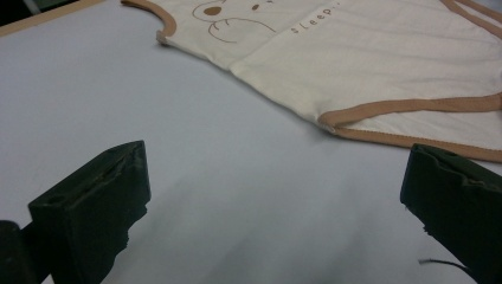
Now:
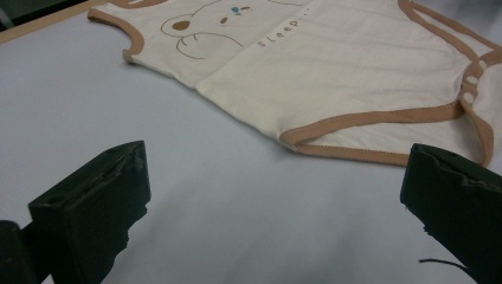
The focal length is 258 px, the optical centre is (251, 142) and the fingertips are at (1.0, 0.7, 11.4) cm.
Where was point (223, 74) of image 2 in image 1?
[257, 58]
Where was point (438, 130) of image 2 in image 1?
[484, 120]
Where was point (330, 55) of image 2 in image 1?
[367, 42]
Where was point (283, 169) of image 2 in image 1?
[317, 154]
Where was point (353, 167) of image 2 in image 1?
[394, 152]
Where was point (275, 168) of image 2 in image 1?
[308, 152]
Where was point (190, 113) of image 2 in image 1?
[224, 93]
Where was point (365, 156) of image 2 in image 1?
[406, 143]
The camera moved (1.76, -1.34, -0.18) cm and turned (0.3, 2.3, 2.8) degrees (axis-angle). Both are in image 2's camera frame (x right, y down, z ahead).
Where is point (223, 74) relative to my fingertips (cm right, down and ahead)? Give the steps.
Match in image 1: (257, 58)
Lens distortion: small
With the camera's turn undone = (257, 58) rotated by (-0.3, -2.3, -2.8) degrees = (243, 60)
Shift in x = 243 - 223 = 20 px
Pixels from centre = 243 - 251 = -8 px
Depth = (focal length * move right - pixels from centre * move ahead) / shift = (258 * 1.76 - (-8) * (-0.18)) / 20 = (454.08 - 1.44) / 20 = 452.64 / 20 = 22.6 cm
Right of the camera = (x - centre x) * depth / focal length = (223 - 251) * 22.6 / 258 = -2.5 cm
Down from the camera = (y - centre y) * depth / focal length = (74 - 142) * 22.6 / 258 = -6.0 cm
From the fingertips = (right, down, depth) - fingertips = (-2.5, -6.0, 22.6) - (1.0, 0.7, 11.4) = (-3.5, -6.7, 11.2) cm
Between the fingers? no
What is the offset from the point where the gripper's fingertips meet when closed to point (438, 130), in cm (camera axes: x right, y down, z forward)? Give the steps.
Match in image 1: (484, 120)
Lens distortion: small
With the camera's turn undone = (484, 120) rotated by (-0.3, -2.3, -2.8) degrees = (464, 111)
Shift in x = 464 - 438 = 26 px
Pixels from centre = 464 - 251 = 213 px
Depth = (focal length * move right - pixels from centre * move ahead) / shift = (258 * 1.76 - 213 * (-0.18)) / 26 = (454.08 - (-38.34)) / 26 = 492.42 / 26 = 18.9 cm
Right of the camera: about 13.9 cm
Down from the camera: about -0.9 cm
From the fingertips = (right, down, depth) - fingertips = (13.9, -0.9, 18.9) - (1.0, 0.7, 11.4) = (12.9, -1.6, 7.5) cm
Between the fingers? no
